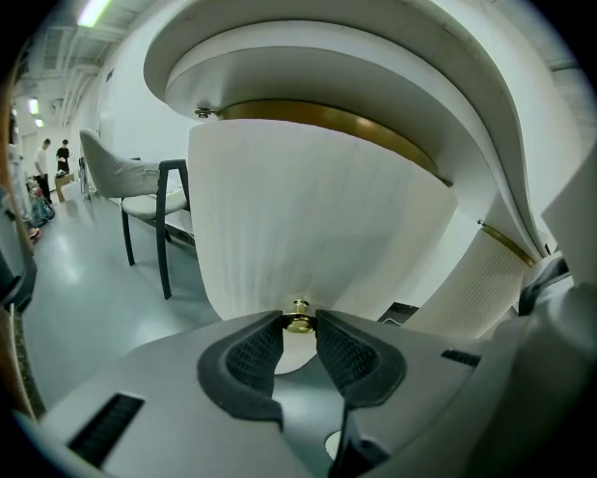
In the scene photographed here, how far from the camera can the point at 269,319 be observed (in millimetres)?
95

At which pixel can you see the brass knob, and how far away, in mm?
[301, 313], 107 mm

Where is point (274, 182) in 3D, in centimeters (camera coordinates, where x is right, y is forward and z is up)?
(-1.4, 8.2, 3.3)

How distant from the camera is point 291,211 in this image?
8.9cm

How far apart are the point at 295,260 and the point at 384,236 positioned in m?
0.063

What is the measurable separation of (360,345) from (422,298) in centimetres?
90.2

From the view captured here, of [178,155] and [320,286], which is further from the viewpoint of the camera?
[178,155]

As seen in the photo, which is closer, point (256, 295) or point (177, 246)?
point (256, 295)

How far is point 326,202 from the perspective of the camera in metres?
0.084

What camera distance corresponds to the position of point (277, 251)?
0.101m

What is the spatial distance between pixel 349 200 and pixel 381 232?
0.105ft

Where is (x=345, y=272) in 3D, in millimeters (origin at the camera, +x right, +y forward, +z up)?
(34, 101, -24)

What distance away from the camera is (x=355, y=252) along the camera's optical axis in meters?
0.096

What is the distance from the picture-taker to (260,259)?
105 millimetres

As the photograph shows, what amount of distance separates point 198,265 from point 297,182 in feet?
3.367

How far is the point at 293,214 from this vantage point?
0.295ft

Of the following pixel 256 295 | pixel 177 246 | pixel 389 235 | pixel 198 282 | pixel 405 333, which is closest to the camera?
pixel 405 333

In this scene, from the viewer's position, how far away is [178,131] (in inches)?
24.05

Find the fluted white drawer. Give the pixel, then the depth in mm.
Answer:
[309, 218], 90 mm

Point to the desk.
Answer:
(377,53)
